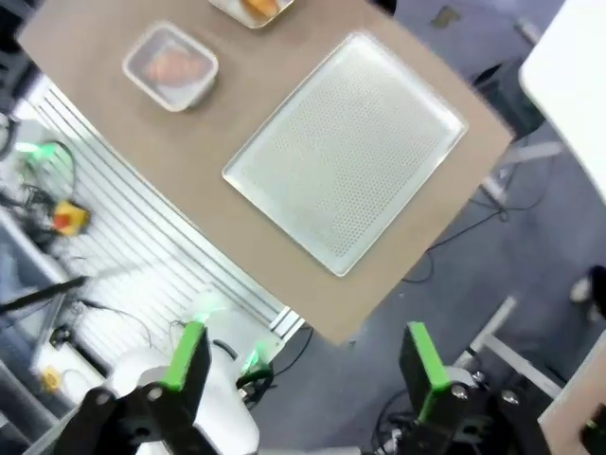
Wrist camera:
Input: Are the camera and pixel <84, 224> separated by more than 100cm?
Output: No
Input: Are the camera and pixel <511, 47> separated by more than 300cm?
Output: No
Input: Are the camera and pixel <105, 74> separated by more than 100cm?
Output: No
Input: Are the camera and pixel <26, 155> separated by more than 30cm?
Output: Yes
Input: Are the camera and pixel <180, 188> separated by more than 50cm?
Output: Yes
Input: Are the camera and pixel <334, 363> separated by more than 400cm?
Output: No
